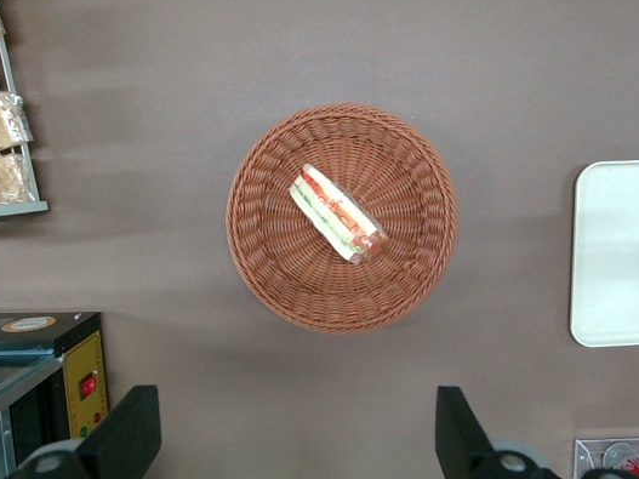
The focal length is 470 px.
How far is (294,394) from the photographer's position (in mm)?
657

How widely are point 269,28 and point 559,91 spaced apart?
0.377 meters

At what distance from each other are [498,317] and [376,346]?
174 millimetres

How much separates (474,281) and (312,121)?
30.4 centimetres

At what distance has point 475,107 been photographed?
1.962ft

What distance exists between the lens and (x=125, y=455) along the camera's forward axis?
0.121m

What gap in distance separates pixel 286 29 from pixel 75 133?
0.299m

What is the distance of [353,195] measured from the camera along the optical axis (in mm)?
607

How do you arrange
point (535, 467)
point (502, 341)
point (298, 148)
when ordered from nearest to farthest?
point (535, 467)
point (298, 148)
point (502, 341)

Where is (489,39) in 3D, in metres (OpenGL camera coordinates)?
(0.214, 0.253, -0.585)

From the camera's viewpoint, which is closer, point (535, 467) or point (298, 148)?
point (535, 467)

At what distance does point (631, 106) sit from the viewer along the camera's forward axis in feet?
1.939

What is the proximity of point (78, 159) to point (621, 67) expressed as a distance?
2.319ft

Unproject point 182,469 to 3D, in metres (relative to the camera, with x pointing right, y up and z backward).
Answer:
(-0.196, -0.331, -0.678)

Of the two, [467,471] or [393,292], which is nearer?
[467,471]

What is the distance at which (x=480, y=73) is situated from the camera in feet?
1.940

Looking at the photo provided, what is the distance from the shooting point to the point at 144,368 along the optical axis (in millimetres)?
659

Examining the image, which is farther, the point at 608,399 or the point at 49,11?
the point at 608,399

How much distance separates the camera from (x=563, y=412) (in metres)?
0.658

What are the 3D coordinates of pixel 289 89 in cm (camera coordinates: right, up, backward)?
(-3.8, 19.1, -59.9)

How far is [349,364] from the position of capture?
0.650 m

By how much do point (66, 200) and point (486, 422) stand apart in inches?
26.73

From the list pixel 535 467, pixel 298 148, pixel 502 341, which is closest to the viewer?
pixel 535 467
